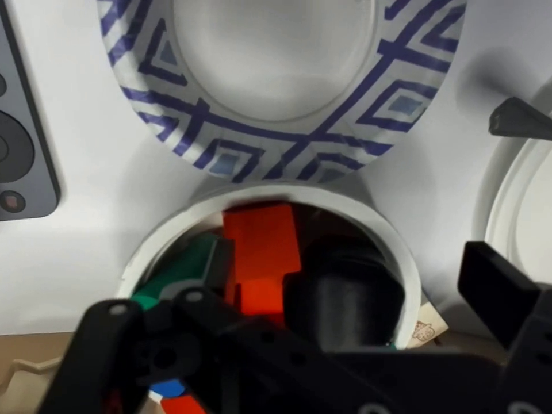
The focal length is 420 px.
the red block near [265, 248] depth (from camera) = 18 cm
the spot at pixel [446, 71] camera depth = 19 cm
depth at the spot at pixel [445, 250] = 28 cm
